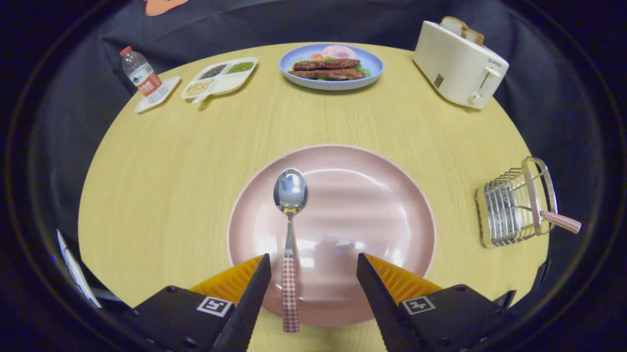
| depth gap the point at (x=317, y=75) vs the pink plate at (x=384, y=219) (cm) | 9.6 |
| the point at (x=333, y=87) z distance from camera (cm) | 27.9 |
